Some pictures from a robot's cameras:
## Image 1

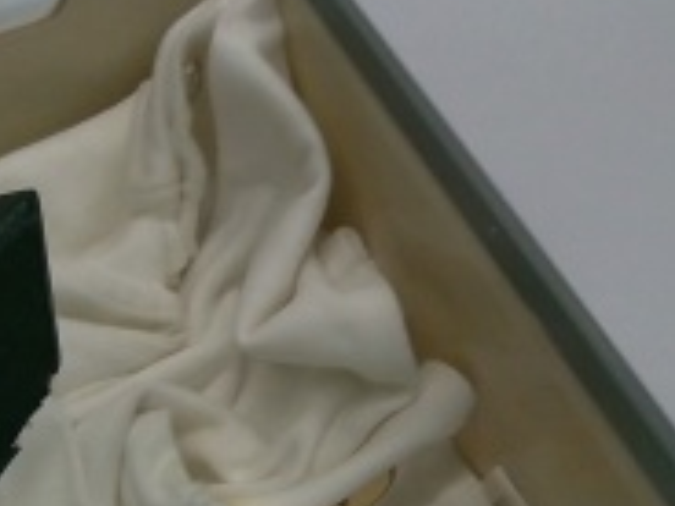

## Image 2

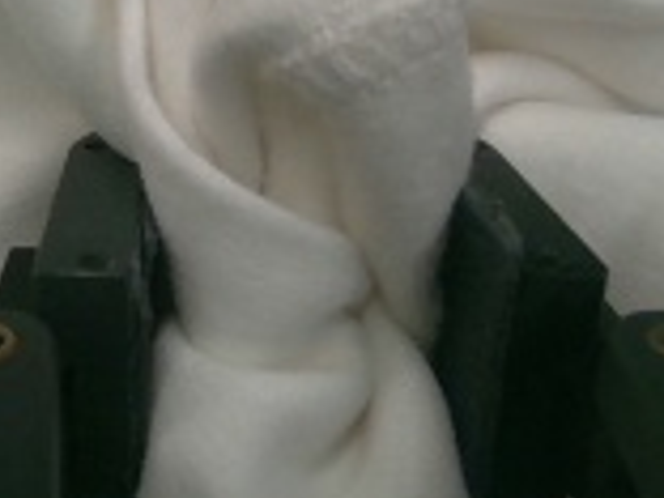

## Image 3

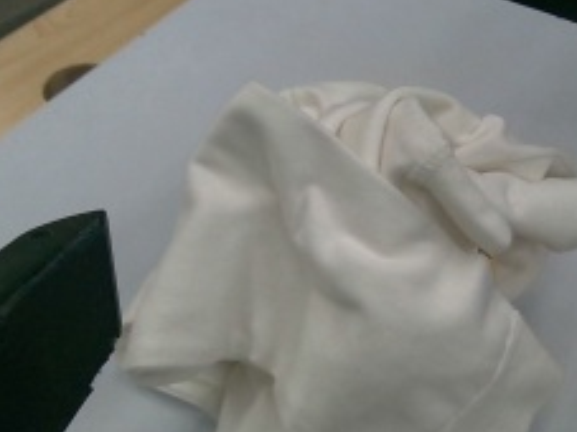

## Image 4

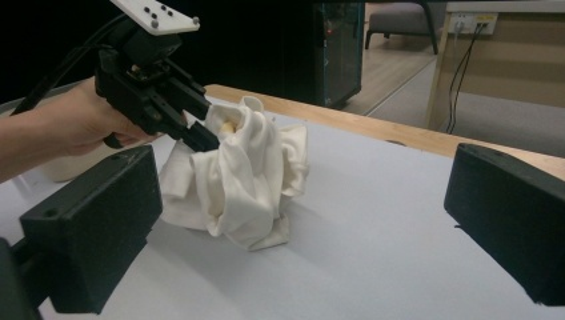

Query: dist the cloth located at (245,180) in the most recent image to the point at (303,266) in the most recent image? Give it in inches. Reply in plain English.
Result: distance from the cloth located at (245,180) in the most recent image to the point at (303,266) in the most recent image is roughly 4.2 inches
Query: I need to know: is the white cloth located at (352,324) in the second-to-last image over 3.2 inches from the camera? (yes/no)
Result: Yes.
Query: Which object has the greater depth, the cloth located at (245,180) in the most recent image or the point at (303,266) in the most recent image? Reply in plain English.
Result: Ranking the cloth located at (245,180) in the most recent image and the point at (303,266) in the most recent image by depth, the farther comes out as the point at (303,266) in the most recent image.
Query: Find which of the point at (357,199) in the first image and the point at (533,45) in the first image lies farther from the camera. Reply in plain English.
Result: Of the point at (357,199) in the first image and the point at (533,45) in the first image, the more remote from the camera is the point at (533,45) in the first image.
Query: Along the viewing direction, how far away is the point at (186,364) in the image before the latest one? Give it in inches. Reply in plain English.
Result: The point at (186,364) in the image before the latest one sits 7.3 inches from the camera.
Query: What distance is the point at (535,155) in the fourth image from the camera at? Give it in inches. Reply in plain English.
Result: From where the picture was taken, the point at (535,155) in the fourth image is about 16.3 inches away.
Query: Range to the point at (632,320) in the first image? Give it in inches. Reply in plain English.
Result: The image puts the point at (632,320) in the first image at a depth of 10.0 inches.
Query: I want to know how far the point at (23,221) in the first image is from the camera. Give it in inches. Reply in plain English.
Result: The image puts the point at (23,221) in the first image at a depth of 3.2 inches.
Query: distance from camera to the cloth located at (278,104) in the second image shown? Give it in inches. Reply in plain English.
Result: From where the picture was taken, the cloth located at (278,104) in the second image shown is about 3.2 inches away.
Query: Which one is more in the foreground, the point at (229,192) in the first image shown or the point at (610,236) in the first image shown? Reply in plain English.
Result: For the point at (229,192) in the first image shown versus the point at (610,236) in the first image shown, closer to the camera is the point at (229,192) in the first image shown.
